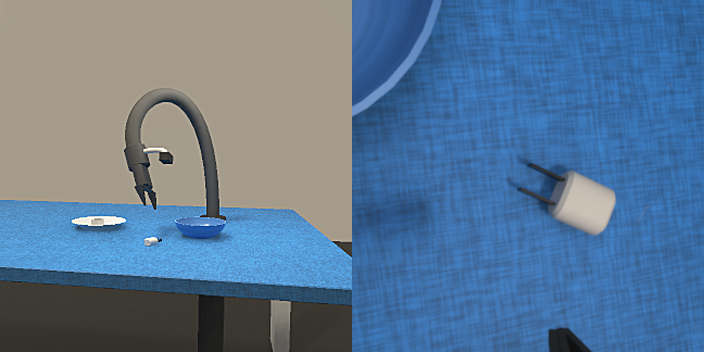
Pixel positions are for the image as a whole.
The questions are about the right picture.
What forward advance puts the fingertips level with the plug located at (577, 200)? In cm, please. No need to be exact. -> The plug located at (577, 200) is 9 cm ahead.
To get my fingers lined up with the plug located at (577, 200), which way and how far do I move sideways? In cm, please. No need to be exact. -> Looks like 6 cm right.
